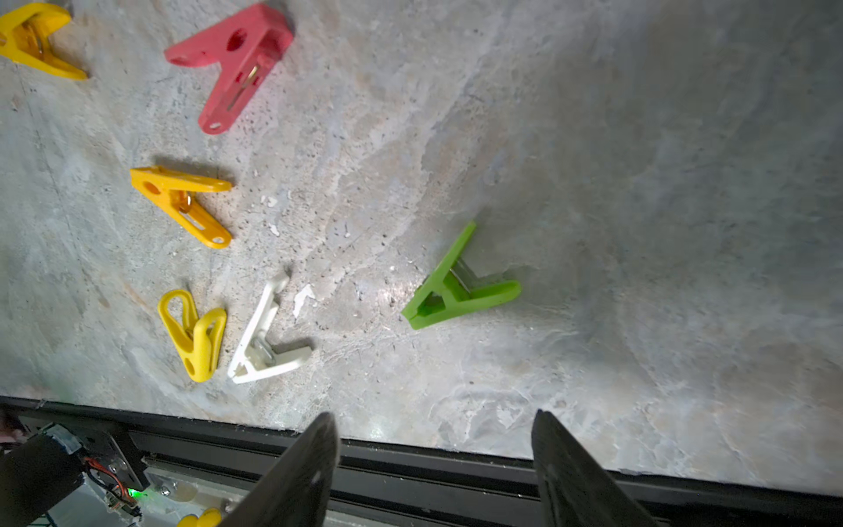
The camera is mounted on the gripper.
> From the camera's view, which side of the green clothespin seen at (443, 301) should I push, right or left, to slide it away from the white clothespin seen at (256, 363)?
left
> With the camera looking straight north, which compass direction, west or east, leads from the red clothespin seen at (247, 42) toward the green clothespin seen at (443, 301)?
east
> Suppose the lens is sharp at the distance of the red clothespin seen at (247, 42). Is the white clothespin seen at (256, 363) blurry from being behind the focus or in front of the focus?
behind the focus
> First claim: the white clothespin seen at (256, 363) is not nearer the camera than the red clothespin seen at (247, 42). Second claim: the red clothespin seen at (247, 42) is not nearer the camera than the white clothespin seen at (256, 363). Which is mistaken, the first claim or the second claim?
the second claim
